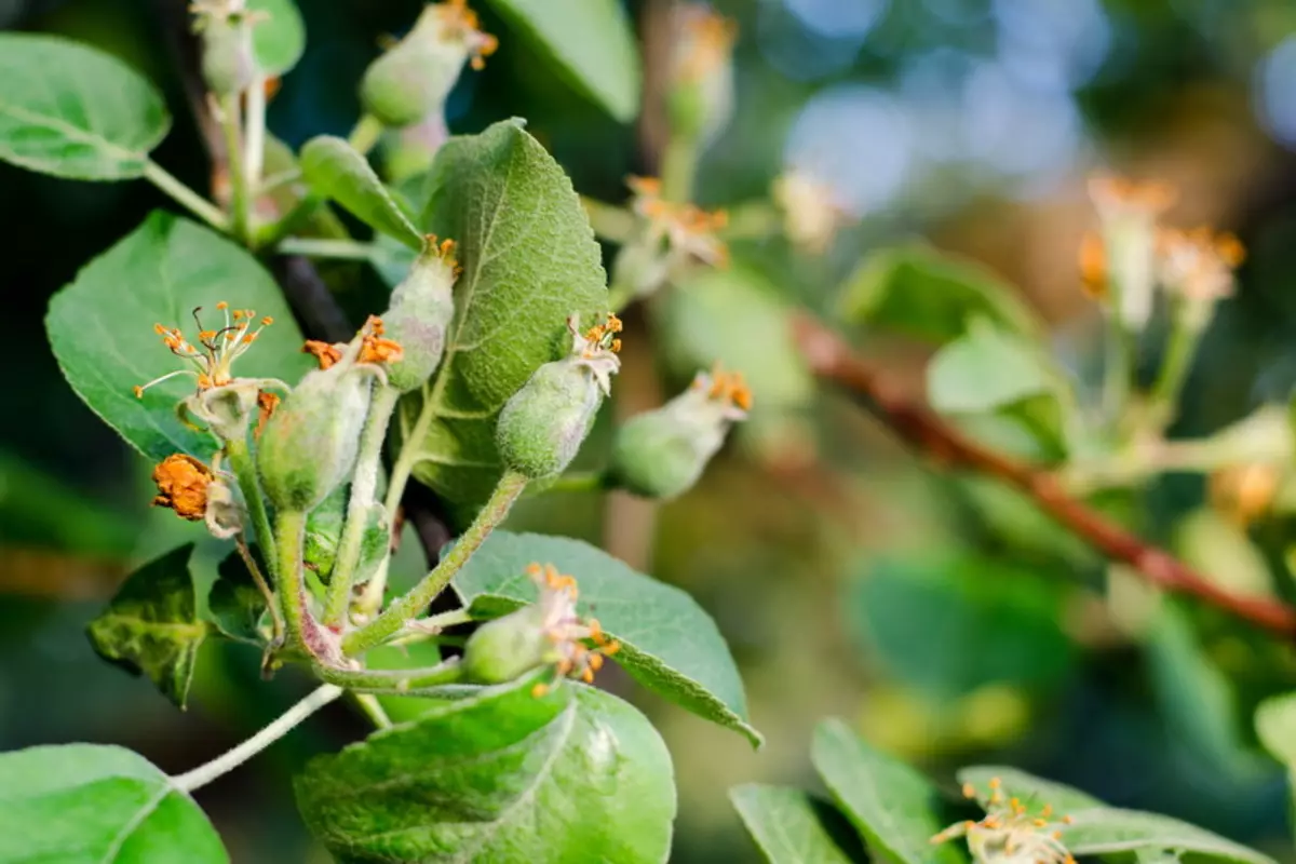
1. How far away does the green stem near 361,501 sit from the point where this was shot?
165 millimetres.
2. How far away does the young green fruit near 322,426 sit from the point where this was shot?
153 millimetres.
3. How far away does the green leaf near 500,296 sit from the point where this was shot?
168 millimetres.
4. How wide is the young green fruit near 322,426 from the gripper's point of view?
8 millimetres.
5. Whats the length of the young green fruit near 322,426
18 millimetres.
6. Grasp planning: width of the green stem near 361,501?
2 millimetres.
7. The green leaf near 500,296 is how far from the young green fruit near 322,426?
23 millimetres.
